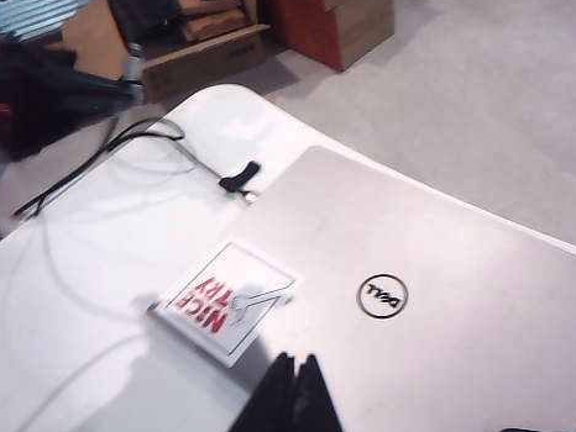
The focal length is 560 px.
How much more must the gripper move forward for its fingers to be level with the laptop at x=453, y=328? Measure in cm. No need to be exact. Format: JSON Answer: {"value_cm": 23}
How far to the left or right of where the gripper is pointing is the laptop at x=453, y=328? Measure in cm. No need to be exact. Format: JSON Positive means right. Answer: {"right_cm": 8}
